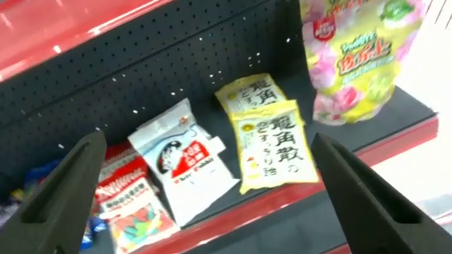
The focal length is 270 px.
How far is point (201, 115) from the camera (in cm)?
62.1
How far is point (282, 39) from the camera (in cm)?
59.0
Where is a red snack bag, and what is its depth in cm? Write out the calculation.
Pixel: (142, 223)
Edges: (106, 219), (155, 195)
Size in the image = √((155 - 106)² + (219 - 195)²) = 55 px
Actual size ≈ 10.4 cm
Depth = focal length · actual size / size in the image = 270 · 10.4 / 55 = 51.1 cm
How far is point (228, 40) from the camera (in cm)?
55.9
